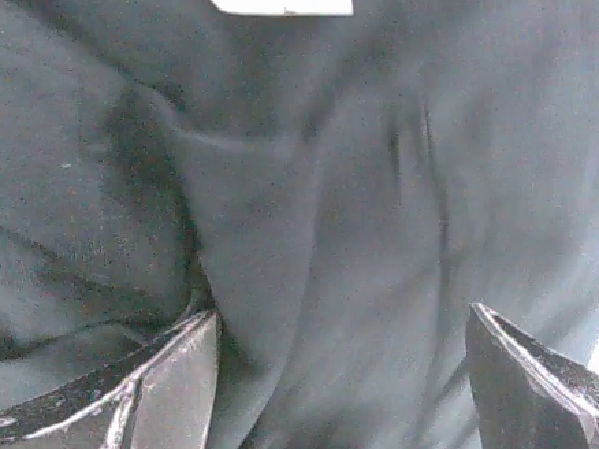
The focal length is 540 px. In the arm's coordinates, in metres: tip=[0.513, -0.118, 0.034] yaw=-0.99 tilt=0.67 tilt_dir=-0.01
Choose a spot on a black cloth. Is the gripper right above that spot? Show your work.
Black cloth: at (127, 154)
Where the gripper would land: (319, 300)
Gap right in the image ≈ -0.049 m
Gap up in the image ≈ 0.048 m
Image right, in the arm's axes = (cos(yaw), sin(yaw)) = (cos(-0.99), sin(-0.99)) = (0.549, -0.836)
Image up, in the arm's axes = (-sin(yaw), cos(yaw)) = (0.836, 0.549)
Move = gap right × image right + gap up × image up = -0.049 × (0.549, -0.836) + 0.048 × (0.836, 0.549) = (0.013, 0.067) m
Goal = tip + move = (0.513, -0.118) + (0.013, 0.067) = (0.526, -0.051) m
Distance to move = √(0.013² + 0.067²) = 0.068 m
Lined up (within 0.02 m)? 0.068 ≥ 0.02, so no
